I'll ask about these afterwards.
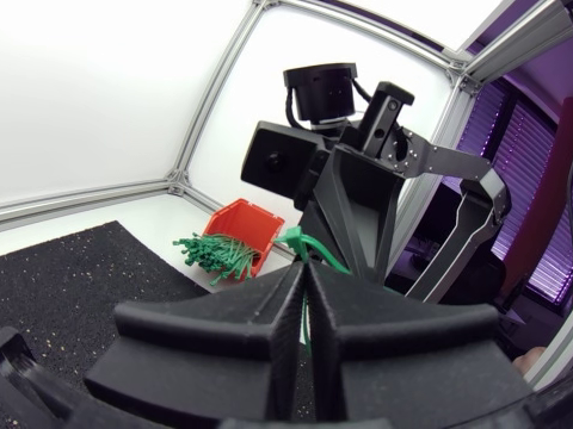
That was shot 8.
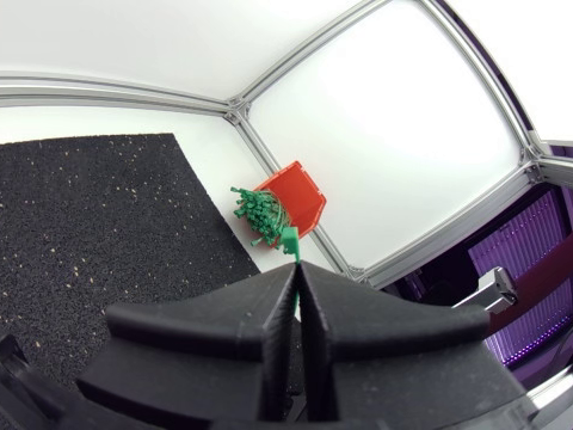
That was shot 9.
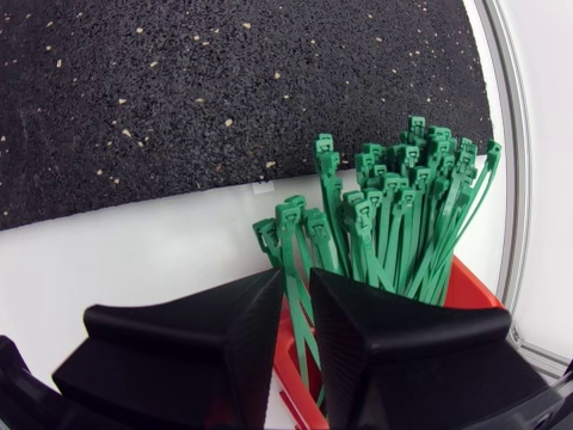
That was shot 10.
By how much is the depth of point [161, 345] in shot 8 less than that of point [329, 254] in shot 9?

82.5cm

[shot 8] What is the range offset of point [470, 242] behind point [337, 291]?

About 28.0cm

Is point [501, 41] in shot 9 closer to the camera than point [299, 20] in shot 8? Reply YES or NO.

YES

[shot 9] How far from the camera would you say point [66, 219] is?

About 24.8cm

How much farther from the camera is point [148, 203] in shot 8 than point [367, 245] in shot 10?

61.2cm

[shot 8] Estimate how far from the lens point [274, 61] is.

About 75.2cm

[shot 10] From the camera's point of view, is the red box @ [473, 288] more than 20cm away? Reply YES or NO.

NO

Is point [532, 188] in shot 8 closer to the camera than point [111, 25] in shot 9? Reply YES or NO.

NO

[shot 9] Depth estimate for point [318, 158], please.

About 81.8cm

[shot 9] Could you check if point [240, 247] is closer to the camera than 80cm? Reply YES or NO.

YES

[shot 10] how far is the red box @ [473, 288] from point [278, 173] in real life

About 15.3cm

